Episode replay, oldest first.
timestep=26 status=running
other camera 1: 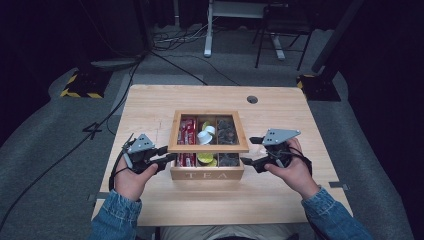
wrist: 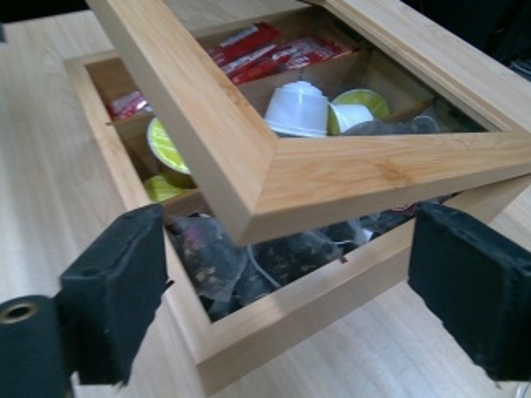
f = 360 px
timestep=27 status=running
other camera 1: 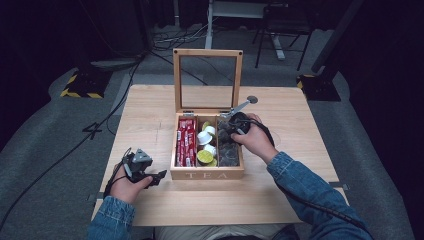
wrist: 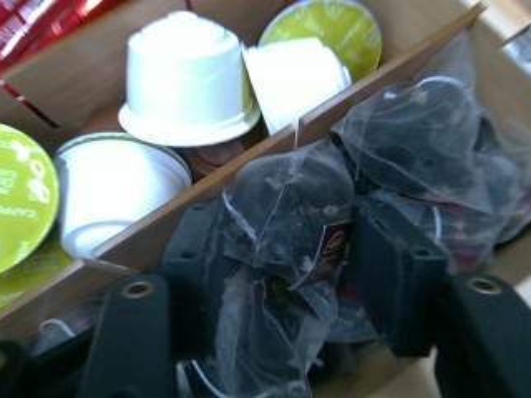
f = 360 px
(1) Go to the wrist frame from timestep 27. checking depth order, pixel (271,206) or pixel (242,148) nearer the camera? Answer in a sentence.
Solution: The closer one is pixel (271,206).
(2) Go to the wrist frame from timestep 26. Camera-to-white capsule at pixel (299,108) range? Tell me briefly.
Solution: Around 24.1 centimetres.
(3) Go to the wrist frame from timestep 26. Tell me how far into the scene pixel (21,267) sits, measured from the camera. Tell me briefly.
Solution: Somewhere near 22.9 centimetres.
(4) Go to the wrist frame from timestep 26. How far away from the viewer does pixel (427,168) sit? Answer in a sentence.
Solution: It's roughly 14.8 centimetres from the lens.
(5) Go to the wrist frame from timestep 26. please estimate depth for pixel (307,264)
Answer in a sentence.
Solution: That's 17.8 centimetres.
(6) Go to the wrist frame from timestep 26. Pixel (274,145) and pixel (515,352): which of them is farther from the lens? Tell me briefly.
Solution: Pixel (274,145).
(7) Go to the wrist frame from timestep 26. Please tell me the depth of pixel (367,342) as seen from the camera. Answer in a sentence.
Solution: The camera is 22.1 centimetres from pixel (367,342).
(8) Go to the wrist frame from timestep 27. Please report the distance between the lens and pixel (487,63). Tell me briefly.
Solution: 11.8 centimetres, roughly.
